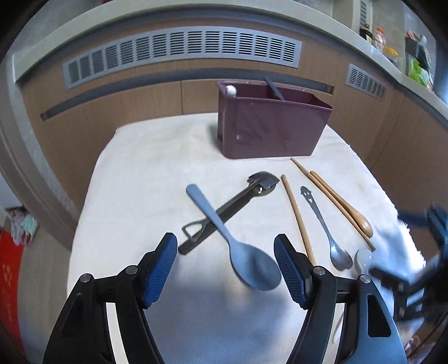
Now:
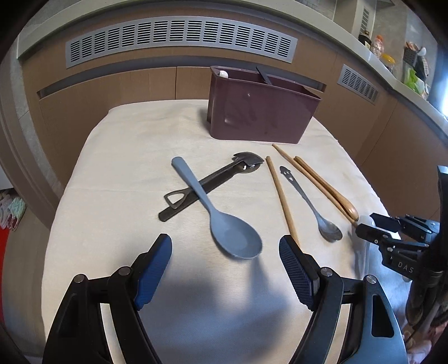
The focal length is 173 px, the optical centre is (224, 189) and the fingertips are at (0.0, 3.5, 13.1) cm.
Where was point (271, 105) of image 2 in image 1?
[283, 118]
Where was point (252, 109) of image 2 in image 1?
[264, 124]
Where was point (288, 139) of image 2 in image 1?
[302, 152]
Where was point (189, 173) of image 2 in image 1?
[205, 202]
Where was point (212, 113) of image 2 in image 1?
[223, 131]
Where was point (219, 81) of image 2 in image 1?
[228, 99]
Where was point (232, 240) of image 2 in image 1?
[251, 272]
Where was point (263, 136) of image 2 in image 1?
[277, 152]
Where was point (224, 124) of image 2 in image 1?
[236, 142]
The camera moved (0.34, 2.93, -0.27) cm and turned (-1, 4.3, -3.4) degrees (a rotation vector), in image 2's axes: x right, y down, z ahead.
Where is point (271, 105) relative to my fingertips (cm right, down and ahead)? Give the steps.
In image 1: (283, 118)
Lens distortion: too large to triangulate
Estimated depth ≈ 23.3 cm
Right of the camera ≈ 7.2 cm
Down from the camera ≈ -12.8 cm
From the fingertips = (right, down, depth) - fingertips = (7.2, -12.8, 23.3) - (0.0, 3.5, 13.1) = (7.2, -16.3, 10.2) cm
Is that point where the fingertips would close? no
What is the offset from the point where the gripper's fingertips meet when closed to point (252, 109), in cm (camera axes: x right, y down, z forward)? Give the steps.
In image 1: (264, 124)
Lens distortion: too large to triangulate
Estimated depth ≈ 23.7 cm
Right of the camera ≈ 4.2 cm
Down from the camera ≈ -11.9 cm
From the fingertips = (right, down, depth) - fingertips = (4.2, -11.9, 23.7) - (0.0, 3.5, 13.1) = (4.2, -15.4, 10.6) cm
Is that point where the fingertips would close? no
